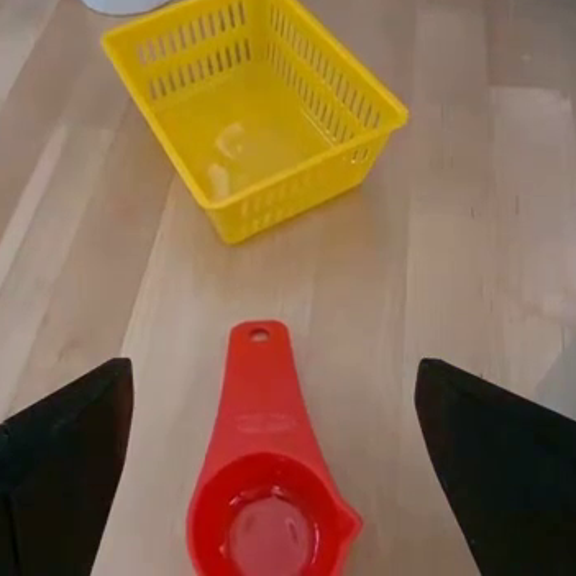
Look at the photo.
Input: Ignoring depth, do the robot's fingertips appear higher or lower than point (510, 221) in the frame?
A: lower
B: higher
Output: A
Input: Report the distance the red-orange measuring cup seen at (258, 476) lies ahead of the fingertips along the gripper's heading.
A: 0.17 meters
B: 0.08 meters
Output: B
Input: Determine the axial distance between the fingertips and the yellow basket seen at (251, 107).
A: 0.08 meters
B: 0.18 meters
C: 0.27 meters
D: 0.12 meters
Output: C
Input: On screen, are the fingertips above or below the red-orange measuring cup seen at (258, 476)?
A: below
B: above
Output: B
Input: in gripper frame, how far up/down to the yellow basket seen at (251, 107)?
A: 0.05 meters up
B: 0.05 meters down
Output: A
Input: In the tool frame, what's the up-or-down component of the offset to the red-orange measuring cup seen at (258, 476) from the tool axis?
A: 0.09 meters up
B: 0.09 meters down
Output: B
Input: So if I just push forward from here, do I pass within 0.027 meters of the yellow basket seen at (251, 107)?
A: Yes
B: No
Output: B
